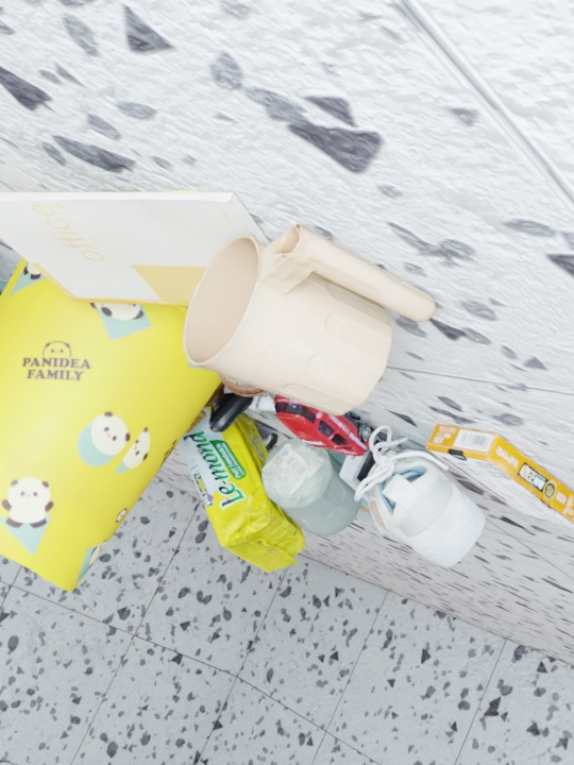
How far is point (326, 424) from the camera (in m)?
0.922
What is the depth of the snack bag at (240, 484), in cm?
112.8
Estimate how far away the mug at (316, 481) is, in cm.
106.0
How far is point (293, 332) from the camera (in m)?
0.547
